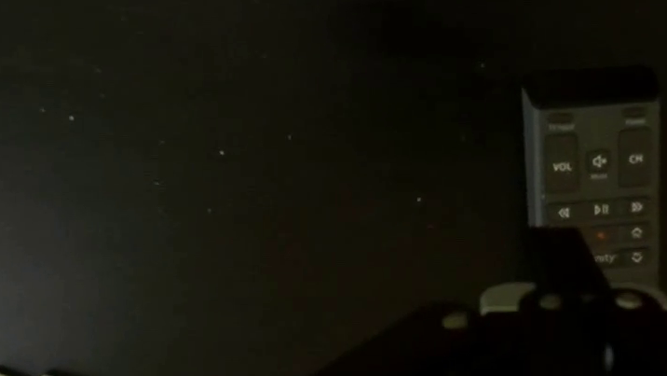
**Pixel (16, 291) is how far from the camera?
1: 16.2 cm 2: 27.7 cm**
2

**What's the distance from my viewpoint to the black remote control located at (597, 170)?
1: 2.6 cm 2: 23.0 cm 3: 5.4 cm 4: 11.1 cm**
2

**Estimate how far from the lens pixel (586, 9) is.
1: 13.4 cm 2: 22.9 cm**
2

